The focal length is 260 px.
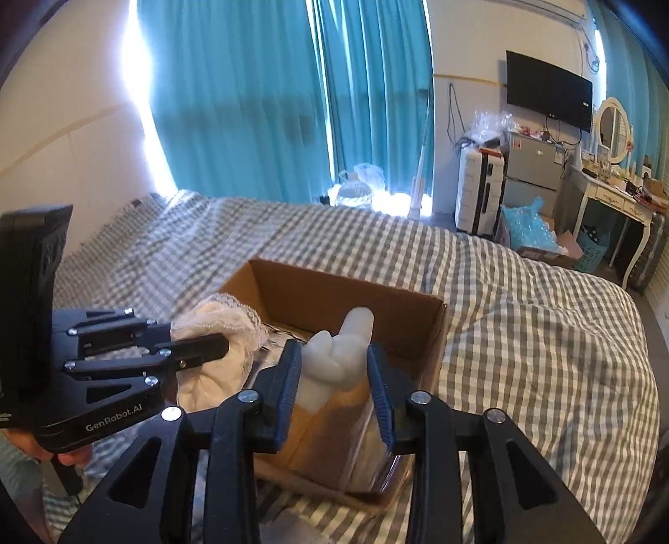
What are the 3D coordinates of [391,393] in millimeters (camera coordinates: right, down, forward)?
(19, 37, 78)

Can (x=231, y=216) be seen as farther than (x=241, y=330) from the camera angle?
Yes

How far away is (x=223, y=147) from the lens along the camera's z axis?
116.4cm

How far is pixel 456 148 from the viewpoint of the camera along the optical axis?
1582mm

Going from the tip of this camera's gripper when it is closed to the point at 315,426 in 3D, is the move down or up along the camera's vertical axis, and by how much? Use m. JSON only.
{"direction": "down", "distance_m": 0.105}

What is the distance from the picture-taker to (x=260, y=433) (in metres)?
0.063

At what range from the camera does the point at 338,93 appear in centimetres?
173.1

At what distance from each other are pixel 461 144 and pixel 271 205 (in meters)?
1.615

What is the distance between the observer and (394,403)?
0.073 metres

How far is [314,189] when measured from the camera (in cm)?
202.1

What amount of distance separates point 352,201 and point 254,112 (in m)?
0.833

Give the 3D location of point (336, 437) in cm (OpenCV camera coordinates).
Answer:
(0.3, 14.8, 21.2)

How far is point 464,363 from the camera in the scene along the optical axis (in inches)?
9.93

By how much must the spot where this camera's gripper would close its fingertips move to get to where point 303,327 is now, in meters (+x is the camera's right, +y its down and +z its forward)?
(-0.039, 0.021, 0.188)

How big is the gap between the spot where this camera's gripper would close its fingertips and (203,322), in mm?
84

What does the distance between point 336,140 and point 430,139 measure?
2.638 feet

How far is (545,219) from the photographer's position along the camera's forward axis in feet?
3.938

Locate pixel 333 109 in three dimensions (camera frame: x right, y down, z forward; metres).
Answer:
(-0.001, -1.432, 1.816)

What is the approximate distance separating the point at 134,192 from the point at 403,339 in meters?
1.072

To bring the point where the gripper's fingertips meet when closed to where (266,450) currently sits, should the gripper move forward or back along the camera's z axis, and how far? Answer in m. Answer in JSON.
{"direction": "back", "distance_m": 0.067}

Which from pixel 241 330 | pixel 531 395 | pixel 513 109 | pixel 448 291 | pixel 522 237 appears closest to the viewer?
pixel 241 330

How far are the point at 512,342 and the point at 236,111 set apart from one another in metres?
1.548

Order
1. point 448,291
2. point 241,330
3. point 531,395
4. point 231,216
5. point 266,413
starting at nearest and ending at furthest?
point 266,413, point 241,330, point 531,395, point 448,291, point 231,216

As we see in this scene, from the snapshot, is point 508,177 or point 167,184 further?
point 508,177

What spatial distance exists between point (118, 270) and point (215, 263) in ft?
0.810

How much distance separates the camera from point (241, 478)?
0.044 m
